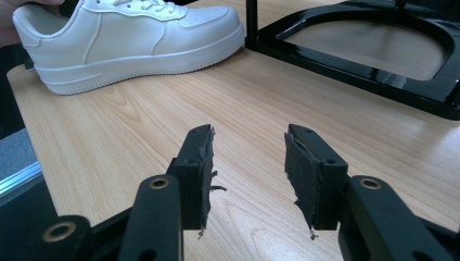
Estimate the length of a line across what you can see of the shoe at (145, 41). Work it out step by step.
True size ≈ 26.6 cm
Edges: (28, 51), (244, 33)
Apparent size = √((244 - 28)² + (51 - 33)²) = 217 px
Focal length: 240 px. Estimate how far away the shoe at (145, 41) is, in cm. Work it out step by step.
Distance from the camera = focal length × true size / apparent size = 240 × 26.6 / 217 = 29.4 cm
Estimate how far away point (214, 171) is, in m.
0.196
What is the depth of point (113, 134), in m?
0.246
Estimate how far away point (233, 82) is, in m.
0.293
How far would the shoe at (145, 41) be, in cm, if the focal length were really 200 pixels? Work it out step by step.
Distance from the camera = focal length × true size / apparent size = 200 × 26.6 / 217 = 24.5 cm
